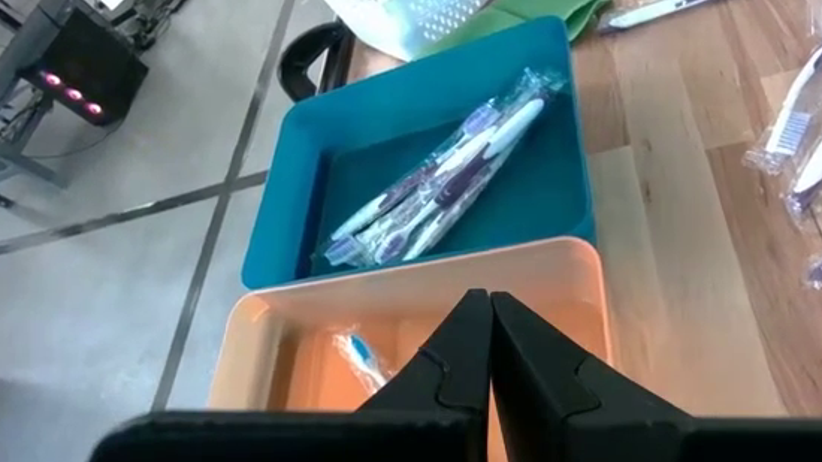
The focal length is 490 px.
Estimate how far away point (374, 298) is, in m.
0.33
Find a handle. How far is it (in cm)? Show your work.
Position in the image: (319, 39)
Endpoints: (288, 94), (328, 22)
Size in pixels = sqrt((328 - 288)**2 + (94 - 22)**2) = 82 px
Real size ~ 9.4 cm
Depth = focal length * real size / size in pixels = 490 * 9.4 / 82 = 56.2 cm
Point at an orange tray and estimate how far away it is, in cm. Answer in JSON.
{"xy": [283, 373], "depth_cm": 37.0}
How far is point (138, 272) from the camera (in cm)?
223.8
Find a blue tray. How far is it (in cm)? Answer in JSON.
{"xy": [362, 130], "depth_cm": 45.2}
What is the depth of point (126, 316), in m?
2.11
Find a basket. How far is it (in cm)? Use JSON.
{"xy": [405, 8], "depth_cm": 43.3}
